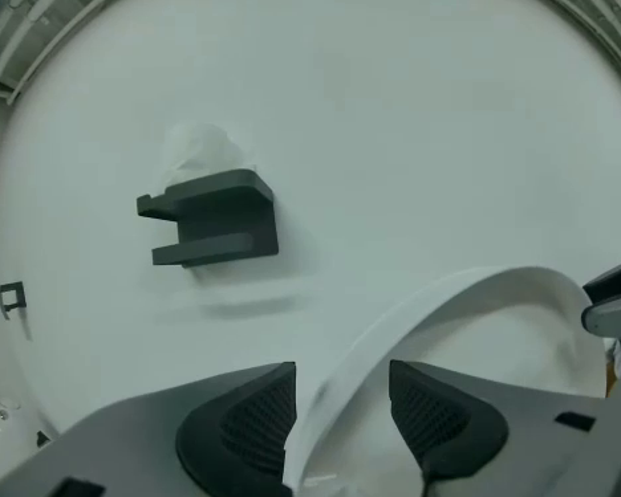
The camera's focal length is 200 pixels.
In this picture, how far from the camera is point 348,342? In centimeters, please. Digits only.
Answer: 28.9
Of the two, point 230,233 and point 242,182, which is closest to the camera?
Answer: point 242,182
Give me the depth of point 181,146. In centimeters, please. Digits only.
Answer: 22.8
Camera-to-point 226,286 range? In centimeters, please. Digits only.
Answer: 30.7
